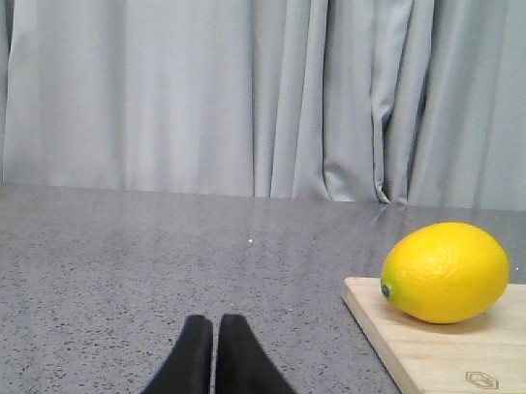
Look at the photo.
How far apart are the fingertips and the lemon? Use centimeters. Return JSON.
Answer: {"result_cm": 23.7}
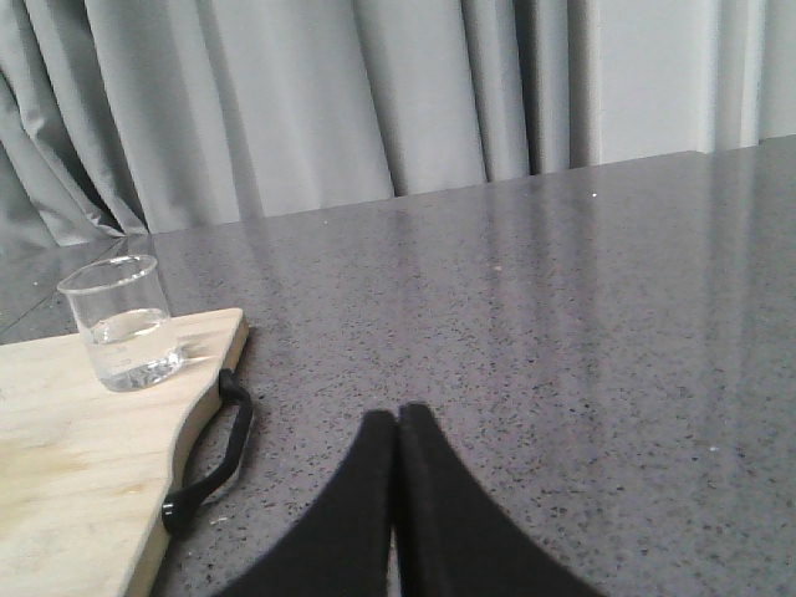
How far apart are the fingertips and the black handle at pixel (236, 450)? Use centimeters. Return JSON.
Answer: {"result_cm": 17.6}
